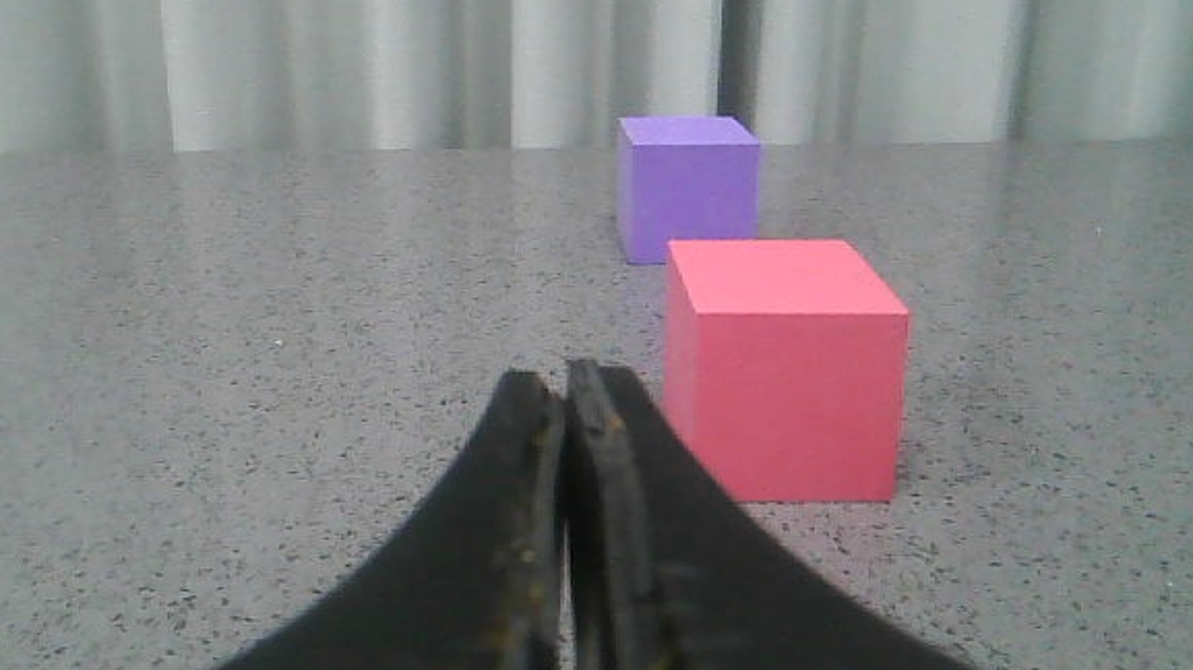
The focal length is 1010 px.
What would you say the width of the red-pink cube @ <788, 336> is (inches)? Round it. Leave out the unit.

3

What's the camera depth reading for the purple cube @ <687, 168> (inches)? Round it. Leave out the unit.

19

